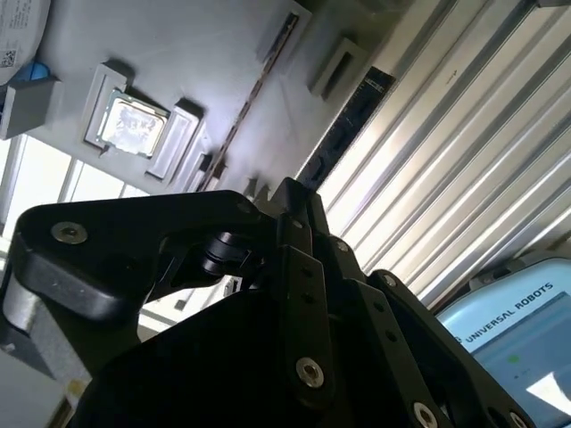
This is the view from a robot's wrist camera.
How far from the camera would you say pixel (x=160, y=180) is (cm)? roughly 24.0 centimetres
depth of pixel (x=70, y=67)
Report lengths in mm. roughly 213 millimetres
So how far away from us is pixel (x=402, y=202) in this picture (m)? roughly 0.269 metres
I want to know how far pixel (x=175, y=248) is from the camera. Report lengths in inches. roughly 3.6 inches
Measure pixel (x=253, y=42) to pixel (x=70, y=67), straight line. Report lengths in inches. roughly 4.4 inches
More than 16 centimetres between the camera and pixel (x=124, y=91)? yep
